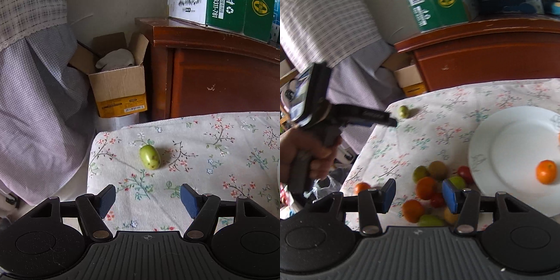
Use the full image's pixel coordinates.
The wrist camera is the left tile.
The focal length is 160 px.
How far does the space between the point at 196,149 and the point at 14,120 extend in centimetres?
34.7

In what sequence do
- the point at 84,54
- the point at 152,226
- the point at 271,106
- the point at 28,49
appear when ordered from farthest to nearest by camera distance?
the point at 84,54, the point at 271,106, the point at 28,49, the point at 152,226

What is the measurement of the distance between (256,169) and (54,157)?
1.360 ft

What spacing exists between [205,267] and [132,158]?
0.655 ft

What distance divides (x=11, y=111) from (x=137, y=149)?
0.259 m

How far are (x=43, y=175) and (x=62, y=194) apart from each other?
11.0 cm

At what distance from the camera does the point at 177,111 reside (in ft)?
0.875

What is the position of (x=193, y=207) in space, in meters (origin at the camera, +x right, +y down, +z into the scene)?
(0.037, 0.046, 0.099)

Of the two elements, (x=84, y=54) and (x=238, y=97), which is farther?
(x=84, y=54)

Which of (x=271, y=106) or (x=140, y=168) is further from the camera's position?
(x=271, y=106)

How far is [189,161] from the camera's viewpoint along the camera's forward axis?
0.744 feet

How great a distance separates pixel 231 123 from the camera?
26.2 centimetres

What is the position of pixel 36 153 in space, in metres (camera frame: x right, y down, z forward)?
(-0.242, 0.027, 0.320)

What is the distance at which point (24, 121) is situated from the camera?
0.266m

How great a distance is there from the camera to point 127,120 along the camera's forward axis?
0.431 m

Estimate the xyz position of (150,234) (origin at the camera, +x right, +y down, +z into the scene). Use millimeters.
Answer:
(4, 40, 59)

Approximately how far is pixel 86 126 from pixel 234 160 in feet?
1.149

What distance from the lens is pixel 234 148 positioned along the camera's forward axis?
233 millimetres

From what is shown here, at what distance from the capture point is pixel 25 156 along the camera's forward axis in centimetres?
30.5

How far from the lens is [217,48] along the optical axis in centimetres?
17.1

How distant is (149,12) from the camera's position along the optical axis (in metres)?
0.444

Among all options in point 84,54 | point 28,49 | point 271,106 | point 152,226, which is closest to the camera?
point 152,226

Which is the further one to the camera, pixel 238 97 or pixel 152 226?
pixel 238 97
